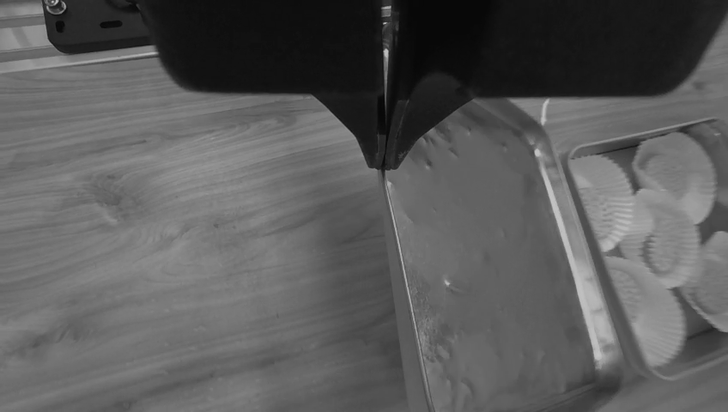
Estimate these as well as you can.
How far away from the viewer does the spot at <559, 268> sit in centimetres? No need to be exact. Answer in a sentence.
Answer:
The depth is 20 cm.
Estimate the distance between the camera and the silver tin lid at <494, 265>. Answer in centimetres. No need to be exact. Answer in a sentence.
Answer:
I'd estimate 19 cm.
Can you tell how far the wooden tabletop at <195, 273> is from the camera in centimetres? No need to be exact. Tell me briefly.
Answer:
About 27 cm from the camera.
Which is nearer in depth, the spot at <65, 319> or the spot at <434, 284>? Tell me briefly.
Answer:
The spot at <434, 284>, it seems.
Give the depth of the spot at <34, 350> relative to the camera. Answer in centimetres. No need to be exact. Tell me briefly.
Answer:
Approximately 24 cm.
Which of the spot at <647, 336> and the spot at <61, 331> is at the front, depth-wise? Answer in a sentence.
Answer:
The spot at <61, 331> is nearer the lens.
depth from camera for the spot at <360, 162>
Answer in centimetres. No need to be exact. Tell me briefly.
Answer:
31 cm or so.
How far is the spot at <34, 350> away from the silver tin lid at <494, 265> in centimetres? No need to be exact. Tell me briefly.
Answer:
Somewhere around 29 cm.
